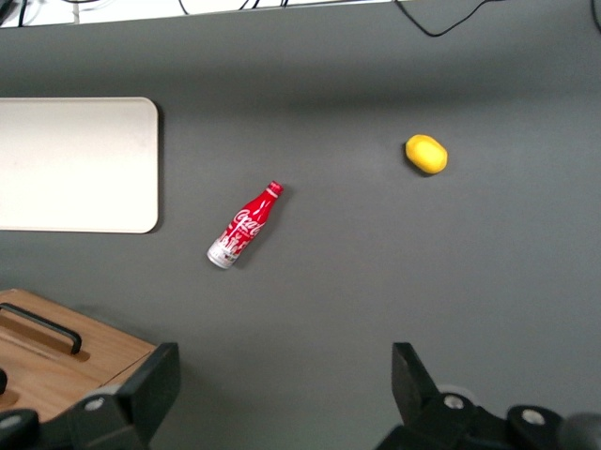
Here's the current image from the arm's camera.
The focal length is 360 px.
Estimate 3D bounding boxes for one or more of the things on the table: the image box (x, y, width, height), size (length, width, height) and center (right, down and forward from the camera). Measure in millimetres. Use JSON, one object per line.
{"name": "yellow lemon", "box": [406, 135, 42, 39], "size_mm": [77, 54, 37], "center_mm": [227, -130, 657]}
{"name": "red coca-cola bottle", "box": [207, 181, 77, 88], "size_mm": [191, 50, 41], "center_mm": [-99, 0, 687]}

